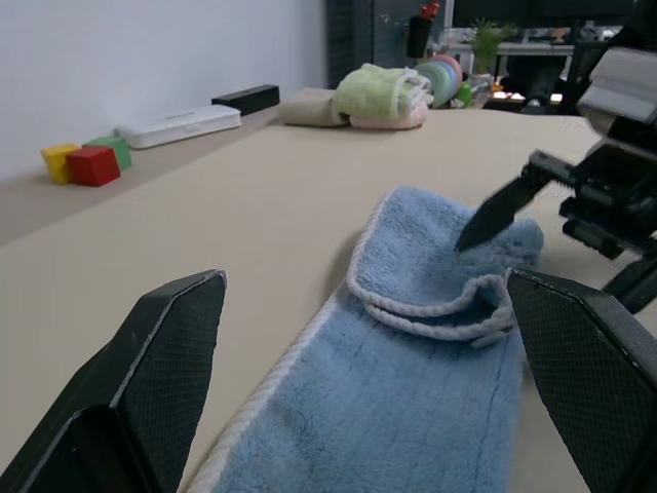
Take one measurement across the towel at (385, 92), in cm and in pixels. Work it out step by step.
Actual size ≈ 16.2 cm
Endpoints: (338, 87), (431, 98)
Apparent size = sqrt((431 - 338)^2 + (98 - 87)^2) = 94 px
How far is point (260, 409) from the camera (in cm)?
19.3
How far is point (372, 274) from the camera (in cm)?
28.0
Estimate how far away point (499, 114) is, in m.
0.74
